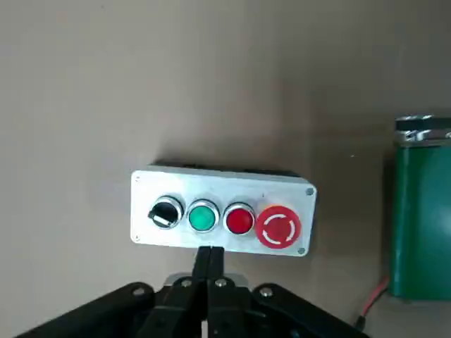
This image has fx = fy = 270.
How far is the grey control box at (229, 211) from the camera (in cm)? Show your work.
Actual size ≈ 16.9 cm
Edge pixels: (131, 204), (313, 217)
Size in the image = √((313 - 131)² + (217 - 204)²) = 182 px
Depth = focal length · actual size / size in the image = 270 · 16.9 / 182 = 25.1 cm
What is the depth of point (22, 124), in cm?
30.6
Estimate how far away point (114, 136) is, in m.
0.31
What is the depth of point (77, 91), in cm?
29.9
